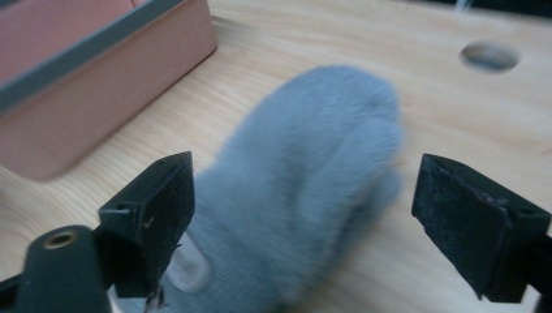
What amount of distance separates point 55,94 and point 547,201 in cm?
36.4

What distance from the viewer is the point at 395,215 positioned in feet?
0.645

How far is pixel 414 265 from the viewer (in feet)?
0.578

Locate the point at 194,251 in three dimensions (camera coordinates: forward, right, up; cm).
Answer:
(16.3, -4.7, -5.5)

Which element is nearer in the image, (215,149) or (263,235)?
(263,235)

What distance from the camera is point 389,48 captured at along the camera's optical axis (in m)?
0.315

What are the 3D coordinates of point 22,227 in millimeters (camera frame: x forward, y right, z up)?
(226, -203, -57)

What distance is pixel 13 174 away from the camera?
26.3cm

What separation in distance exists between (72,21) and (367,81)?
1.270 ft

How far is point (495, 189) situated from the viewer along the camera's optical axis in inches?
2.71

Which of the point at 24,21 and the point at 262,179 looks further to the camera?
the point at 24,21

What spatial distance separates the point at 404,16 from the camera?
1.158 ft

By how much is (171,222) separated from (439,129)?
9.23 inches

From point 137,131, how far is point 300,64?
18.5 cm

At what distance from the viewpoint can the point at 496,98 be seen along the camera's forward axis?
25.2cm

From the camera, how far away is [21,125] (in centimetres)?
21.0

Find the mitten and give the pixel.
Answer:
(306,189)

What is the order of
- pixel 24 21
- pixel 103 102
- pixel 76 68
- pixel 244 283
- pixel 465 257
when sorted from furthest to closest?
pixel 24 21 → pixel 103 102 → pixel 76 68 → pixel 244 283 → pixel 465 257
